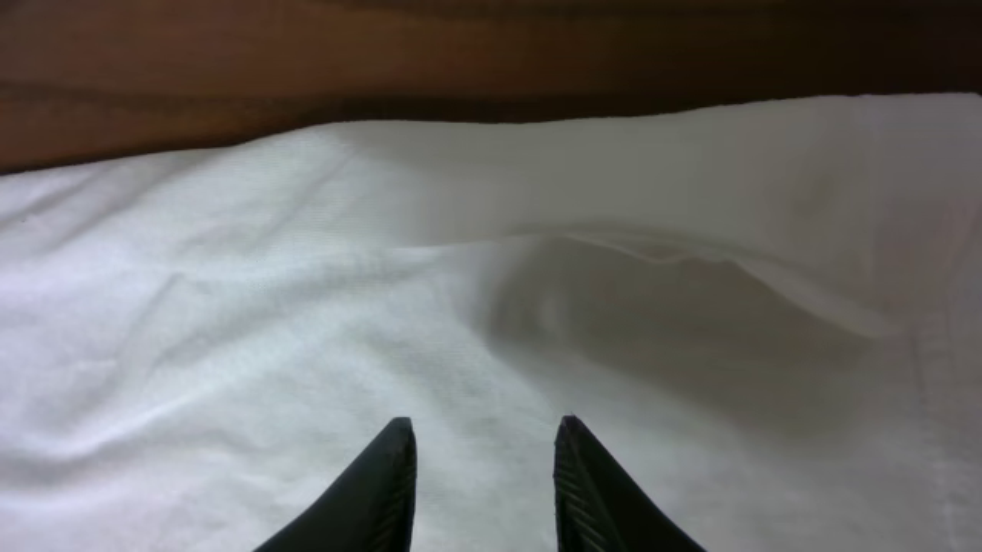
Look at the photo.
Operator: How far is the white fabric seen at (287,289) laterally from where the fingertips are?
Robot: Looks like 5.5 centimeters to the left.
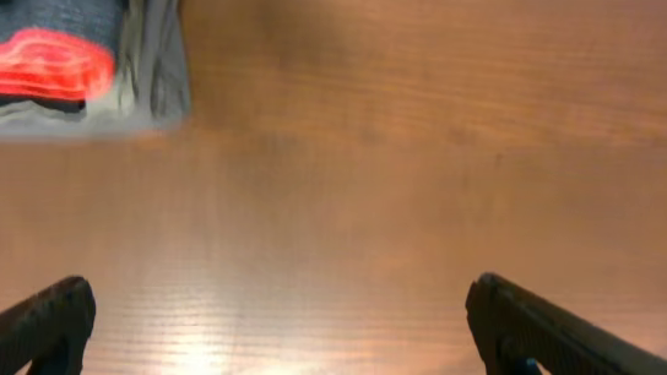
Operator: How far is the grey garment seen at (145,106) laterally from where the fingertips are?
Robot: Looks like 10.0 centimeters to the left.
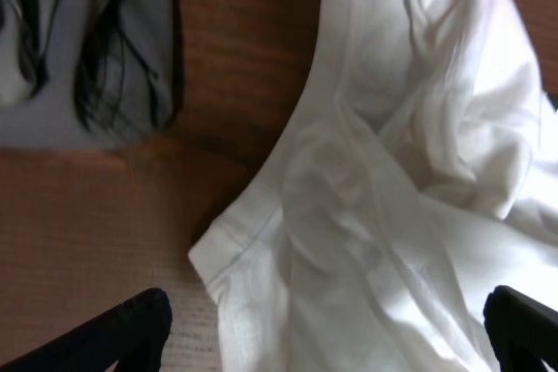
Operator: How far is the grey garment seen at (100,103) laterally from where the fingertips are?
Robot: Looks like 9.0 centimeters to the left.
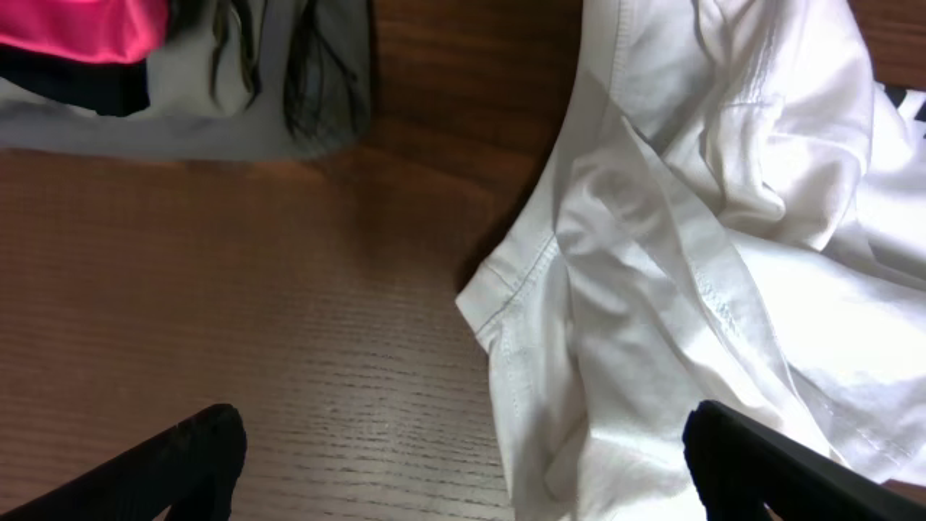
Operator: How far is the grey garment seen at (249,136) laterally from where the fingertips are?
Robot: Looks like 8.0 centimeters to the left.
